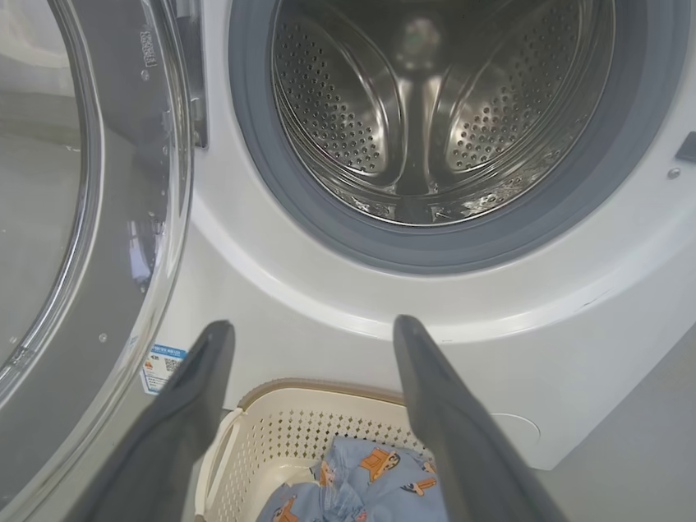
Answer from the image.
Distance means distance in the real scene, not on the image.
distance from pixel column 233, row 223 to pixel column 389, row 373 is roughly 23.4 cm
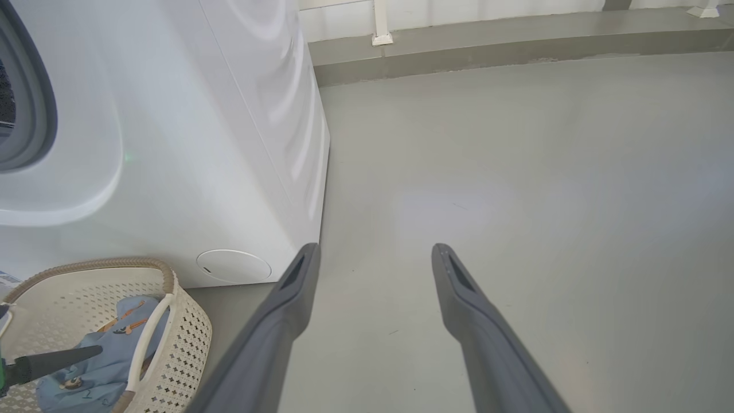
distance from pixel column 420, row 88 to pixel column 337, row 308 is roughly 70.4 cm
